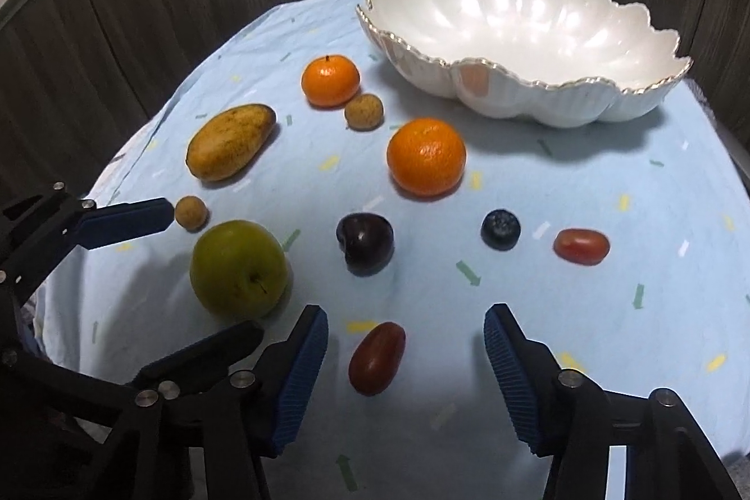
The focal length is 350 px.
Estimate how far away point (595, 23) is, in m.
0.283
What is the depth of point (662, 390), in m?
0.063
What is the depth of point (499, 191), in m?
0.198
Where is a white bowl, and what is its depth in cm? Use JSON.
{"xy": [501, 40], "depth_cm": 31.0}
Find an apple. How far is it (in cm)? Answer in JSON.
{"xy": [239, 266], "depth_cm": 13.3}
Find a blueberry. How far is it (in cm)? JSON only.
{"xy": [501, 230], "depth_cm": 17.0}
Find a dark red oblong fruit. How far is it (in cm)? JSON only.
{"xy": [376, 357], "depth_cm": 13.3}
